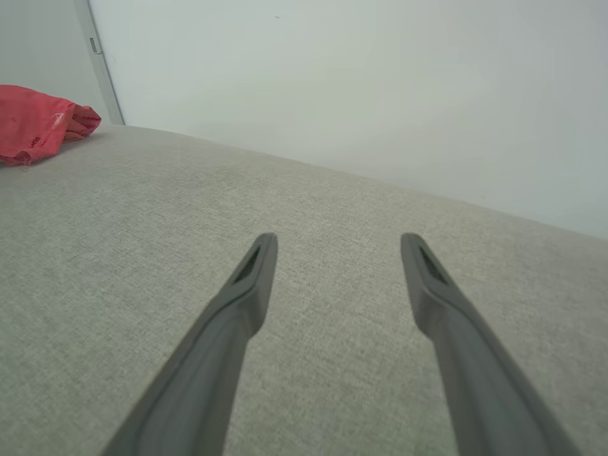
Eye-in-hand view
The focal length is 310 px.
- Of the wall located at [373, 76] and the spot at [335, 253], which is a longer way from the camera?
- The wall located at [373, 76]
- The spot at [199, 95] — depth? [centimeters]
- 68.7 centimeters
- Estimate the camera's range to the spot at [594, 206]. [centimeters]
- 37.3 centimeters
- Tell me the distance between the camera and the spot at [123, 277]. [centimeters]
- 19.5 centimeters
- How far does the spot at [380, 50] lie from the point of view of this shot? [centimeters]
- 44.2 centimeters
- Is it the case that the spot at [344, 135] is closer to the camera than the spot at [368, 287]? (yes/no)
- No
